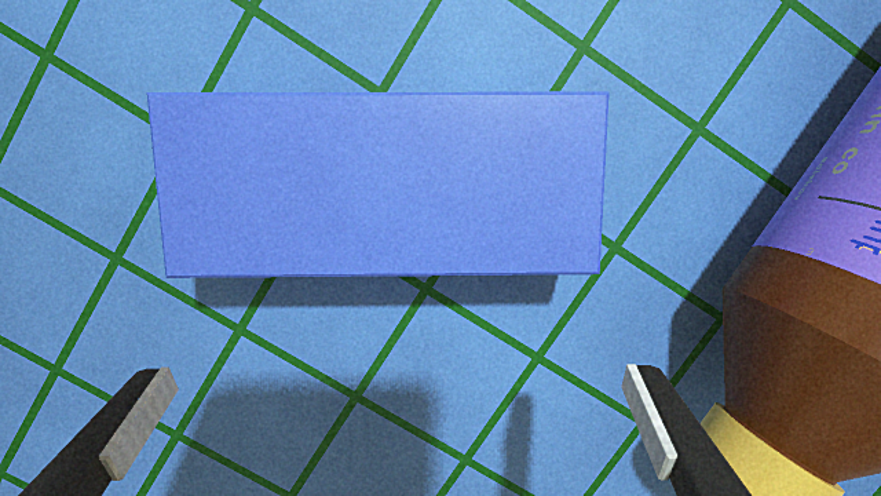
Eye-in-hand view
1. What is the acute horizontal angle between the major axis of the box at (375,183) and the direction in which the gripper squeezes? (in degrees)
1
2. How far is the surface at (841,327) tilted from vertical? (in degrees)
38
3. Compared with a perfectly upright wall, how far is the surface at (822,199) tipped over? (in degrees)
3
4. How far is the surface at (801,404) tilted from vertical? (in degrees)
36
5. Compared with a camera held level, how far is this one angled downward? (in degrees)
80
